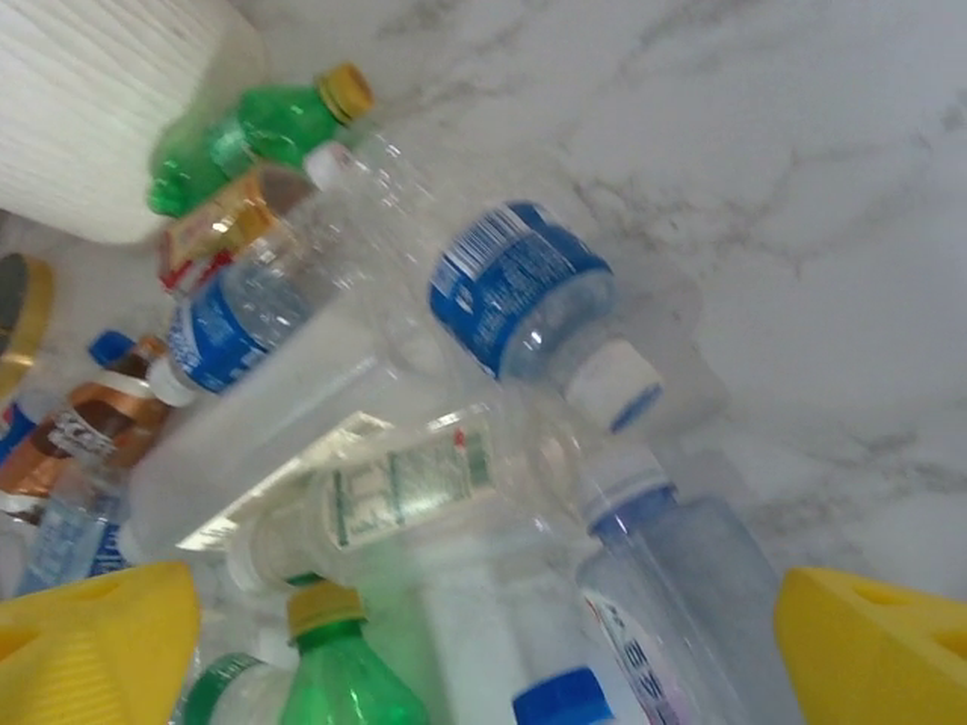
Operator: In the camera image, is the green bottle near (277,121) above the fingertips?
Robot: yes
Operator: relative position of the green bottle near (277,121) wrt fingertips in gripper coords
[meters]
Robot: left: 0.12m, up: 0.06m, forward: 0.30m
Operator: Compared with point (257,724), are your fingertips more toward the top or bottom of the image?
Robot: top
